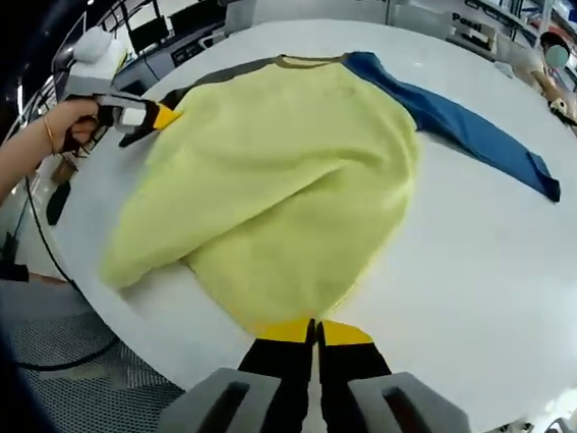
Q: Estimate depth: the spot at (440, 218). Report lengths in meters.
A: 0.135 meters or so.
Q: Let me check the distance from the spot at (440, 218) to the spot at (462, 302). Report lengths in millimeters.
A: Around 67 millimeters.
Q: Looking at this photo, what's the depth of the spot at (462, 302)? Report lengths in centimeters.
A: 10.1 centimeters or so.
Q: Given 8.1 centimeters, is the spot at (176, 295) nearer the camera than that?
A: No
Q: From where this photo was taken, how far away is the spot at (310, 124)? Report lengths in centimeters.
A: Approximately 20.3 centimeters.
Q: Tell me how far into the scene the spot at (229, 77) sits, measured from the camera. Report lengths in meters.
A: The depth is 0.302 meters.
